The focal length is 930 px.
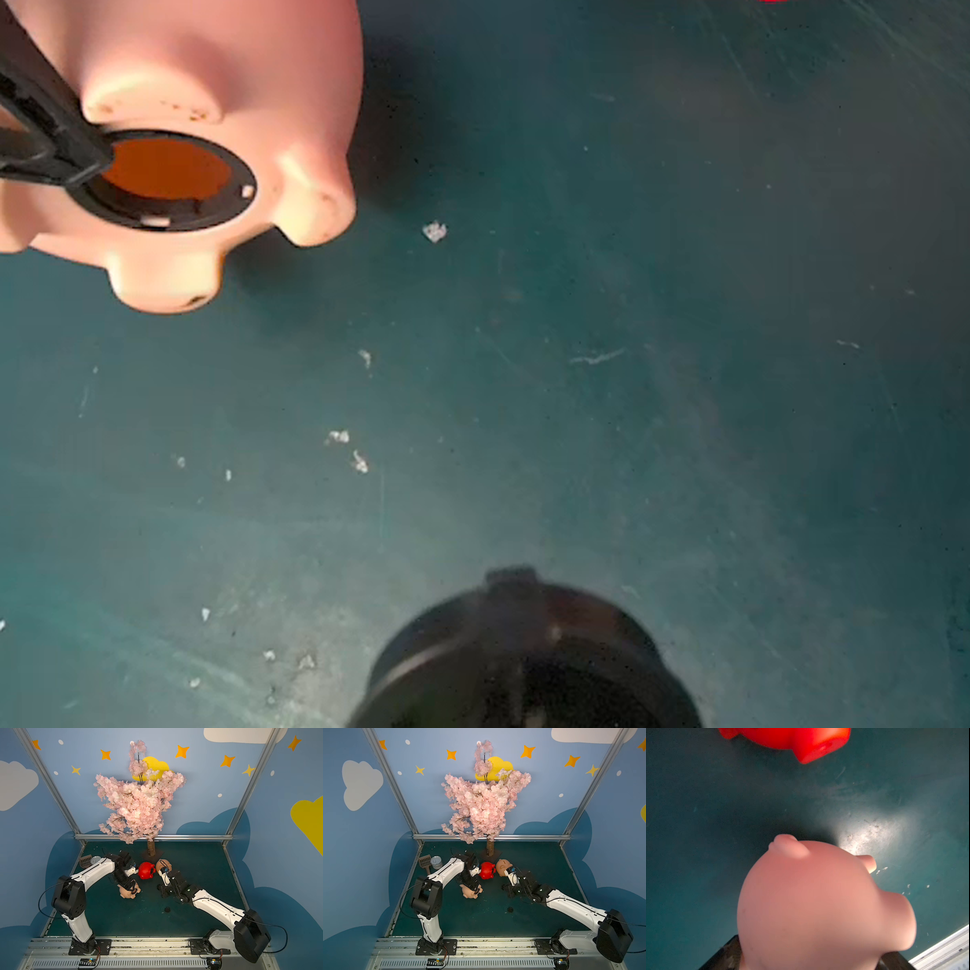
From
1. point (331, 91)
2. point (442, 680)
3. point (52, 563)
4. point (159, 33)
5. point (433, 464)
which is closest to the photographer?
point (442, 680)

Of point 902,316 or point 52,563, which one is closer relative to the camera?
point 902,316

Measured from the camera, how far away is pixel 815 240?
228 mm

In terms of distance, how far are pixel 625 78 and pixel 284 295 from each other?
0.12m

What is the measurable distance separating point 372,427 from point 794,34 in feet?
0.49

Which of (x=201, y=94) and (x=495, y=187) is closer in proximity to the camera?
(x=201, y=94)

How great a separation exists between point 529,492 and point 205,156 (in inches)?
4.39

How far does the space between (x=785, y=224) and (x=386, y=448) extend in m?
0.12

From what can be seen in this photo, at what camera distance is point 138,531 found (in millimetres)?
279

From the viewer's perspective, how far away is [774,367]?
0.742ft

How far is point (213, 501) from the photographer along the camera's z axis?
272 mm

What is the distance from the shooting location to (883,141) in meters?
0.23

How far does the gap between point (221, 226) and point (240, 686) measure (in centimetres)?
11.5

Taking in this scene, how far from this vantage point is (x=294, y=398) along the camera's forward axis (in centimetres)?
26.9

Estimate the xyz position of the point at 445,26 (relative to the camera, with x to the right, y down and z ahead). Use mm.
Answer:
(-12, -98, 275)

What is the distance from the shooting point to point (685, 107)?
0.803ft

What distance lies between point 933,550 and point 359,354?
5.95 inches

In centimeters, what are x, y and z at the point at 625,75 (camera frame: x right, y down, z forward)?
(4.0, -7.7, 25.3)

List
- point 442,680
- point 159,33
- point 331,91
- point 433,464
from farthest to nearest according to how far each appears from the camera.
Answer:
point 433,464
point 331,91
point 159,33
point 442,680

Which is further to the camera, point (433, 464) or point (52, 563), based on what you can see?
point (52, 563)

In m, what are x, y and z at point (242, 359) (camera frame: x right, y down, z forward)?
(-0.072, -0.003, 0.277)

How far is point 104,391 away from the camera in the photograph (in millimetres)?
292

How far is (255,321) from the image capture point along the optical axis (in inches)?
10.98
